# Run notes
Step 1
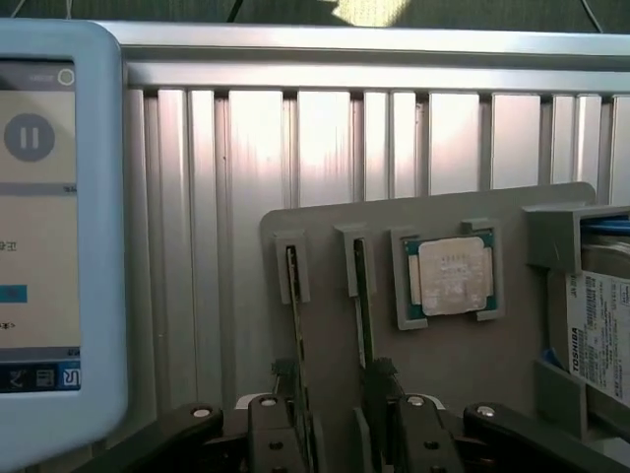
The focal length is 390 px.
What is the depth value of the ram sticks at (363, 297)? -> 20.7 centimeters
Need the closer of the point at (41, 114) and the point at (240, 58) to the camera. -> The point at (41, 114)
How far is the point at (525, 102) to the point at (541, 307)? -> 12.7 centimeters
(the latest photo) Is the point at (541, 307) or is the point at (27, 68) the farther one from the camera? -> The point at (541, 307)
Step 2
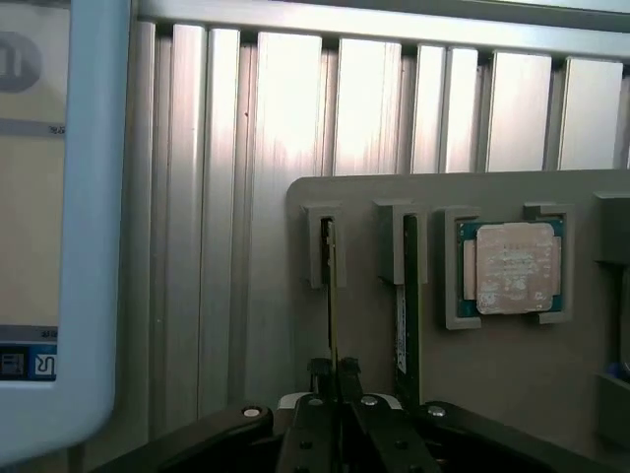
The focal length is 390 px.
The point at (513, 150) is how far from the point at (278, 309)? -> 14.6 centimeters
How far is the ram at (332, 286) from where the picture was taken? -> 16.1 centimeters
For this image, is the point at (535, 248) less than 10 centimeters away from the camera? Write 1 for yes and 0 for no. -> 0
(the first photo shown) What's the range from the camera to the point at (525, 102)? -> 23.8 centimeters
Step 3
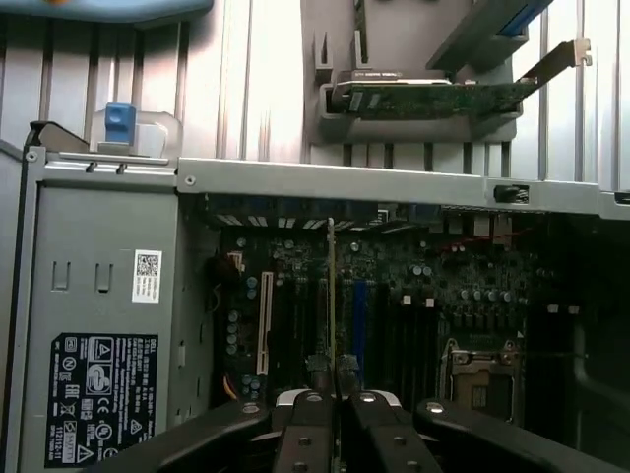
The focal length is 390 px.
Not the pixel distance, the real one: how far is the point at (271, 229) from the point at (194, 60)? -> 17.5 centimeters
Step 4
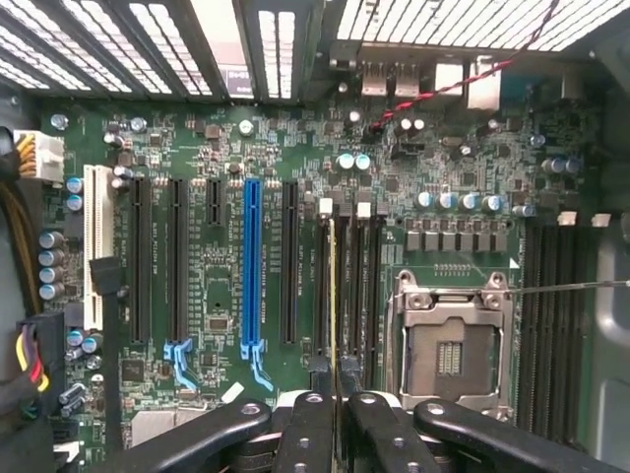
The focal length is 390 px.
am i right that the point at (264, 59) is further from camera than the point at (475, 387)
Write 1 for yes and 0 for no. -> 0
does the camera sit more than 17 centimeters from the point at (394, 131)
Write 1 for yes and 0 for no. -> 1
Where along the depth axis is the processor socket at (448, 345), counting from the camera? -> 22.7 centimeters
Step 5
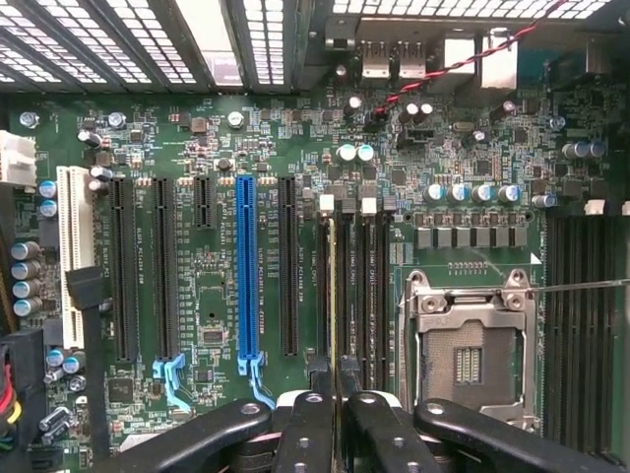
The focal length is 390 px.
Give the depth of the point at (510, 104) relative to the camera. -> 19.3 centimeters
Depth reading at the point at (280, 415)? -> 10.5 centimeters
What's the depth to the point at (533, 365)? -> 21.0 centimeters
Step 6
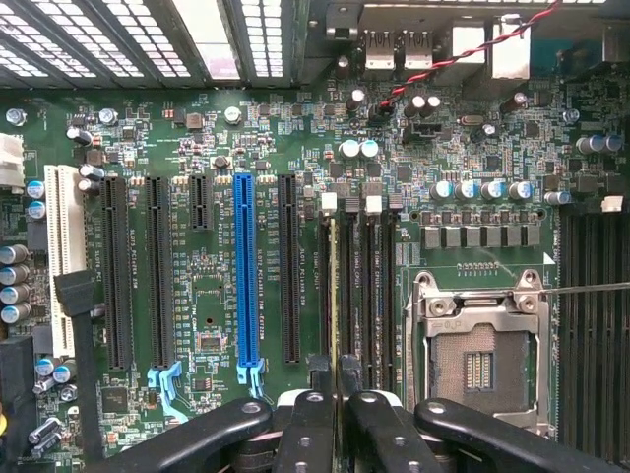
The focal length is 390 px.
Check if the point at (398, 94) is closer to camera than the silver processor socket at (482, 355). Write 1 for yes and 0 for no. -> 1
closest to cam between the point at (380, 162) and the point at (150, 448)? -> The point at (150, 448)
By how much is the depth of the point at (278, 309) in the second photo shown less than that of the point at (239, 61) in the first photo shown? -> 3.0 centimeters
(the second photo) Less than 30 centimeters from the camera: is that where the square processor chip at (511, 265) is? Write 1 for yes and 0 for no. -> 1
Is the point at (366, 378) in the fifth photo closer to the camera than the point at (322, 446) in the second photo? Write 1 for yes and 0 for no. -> 0
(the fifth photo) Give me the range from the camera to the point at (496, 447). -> 8.5 centimeters
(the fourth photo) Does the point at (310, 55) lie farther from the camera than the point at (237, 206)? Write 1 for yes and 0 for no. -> 0
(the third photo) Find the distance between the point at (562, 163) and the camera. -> 39.0 centimeters
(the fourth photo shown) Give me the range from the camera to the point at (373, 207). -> 21.4 centimeters
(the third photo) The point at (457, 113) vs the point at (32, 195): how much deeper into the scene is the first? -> 16.0 centimeters
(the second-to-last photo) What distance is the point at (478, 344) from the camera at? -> 20.6 centimeters
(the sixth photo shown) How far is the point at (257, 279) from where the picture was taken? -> 18.9 centimeters
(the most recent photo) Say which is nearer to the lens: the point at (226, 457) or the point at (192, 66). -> The point at (226, 457)
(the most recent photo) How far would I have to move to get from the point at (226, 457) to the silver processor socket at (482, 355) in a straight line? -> 15.0 centimeters
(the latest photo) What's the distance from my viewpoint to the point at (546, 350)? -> 19.9 centimeters
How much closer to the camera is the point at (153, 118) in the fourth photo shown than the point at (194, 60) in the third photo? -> 14.7 centimeters
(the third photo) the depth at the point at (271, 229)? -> 34.1 centimeters
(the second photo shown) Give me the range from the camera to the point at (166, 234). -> 19.0 centimeters
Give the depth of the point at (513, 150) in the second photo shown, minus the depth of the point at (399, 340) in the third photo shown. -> -14.6 centimeters
